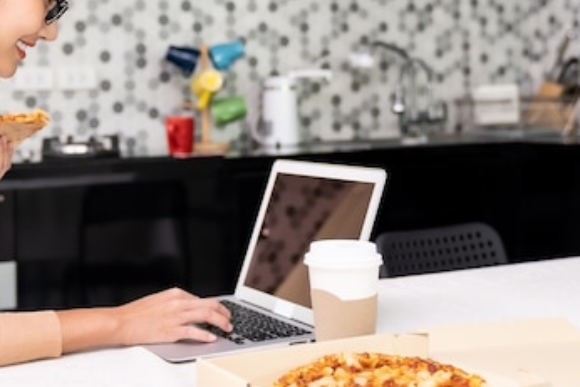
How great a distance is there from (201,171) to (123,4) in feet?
2.98

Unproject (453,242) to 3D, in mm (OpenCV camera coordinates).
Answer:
(391, 117, 2802)

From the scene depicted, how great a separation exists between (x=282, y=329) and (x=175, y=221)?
78.6 inches

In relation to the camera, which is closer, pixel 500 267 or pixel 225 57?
pixel 500 267

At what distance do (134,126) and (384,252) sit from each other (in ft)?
6.02

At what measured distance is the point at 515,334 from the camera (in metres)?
1.53

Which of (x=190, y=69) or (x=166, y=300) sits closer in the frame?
(x=166, y=300)

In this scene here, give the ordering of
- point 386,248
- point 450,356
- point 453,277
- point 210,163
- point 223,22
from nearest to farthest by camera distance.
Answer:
point 450,356 < point 453,277 < point 386,248 < point 210,163 < point 223,22

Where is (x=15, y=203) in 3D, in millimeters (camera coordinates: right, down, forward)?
(-822, 30, 3415)

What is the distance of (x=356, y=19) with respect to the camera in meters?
4.81

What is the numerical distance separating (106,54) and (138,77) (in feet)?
0.50

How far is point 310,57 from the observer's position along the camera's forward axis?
4.70 m

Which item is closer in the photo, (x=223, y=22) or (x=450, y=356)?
(x=450, y=356)

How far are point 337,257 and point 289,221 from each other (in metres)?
0.37

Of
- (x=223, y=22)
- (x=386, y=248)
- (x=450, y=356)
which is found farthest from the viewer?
(x=223, y=22)

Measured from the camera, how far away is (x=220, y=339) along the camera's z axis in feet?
5.51

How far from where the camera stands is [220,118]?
171 inches

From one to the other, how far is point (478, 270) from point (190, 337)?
81cm

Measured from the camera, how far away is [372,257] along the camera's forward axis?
5.28 feet

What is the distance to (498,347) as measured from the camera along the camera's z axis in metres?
1.51

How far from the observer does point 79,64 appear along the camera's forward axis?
13.8 ft

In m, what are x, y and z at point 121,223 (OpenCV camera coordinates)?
(-0.53, 0.09, 3.60)

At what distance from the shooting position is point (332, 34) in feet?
15.6
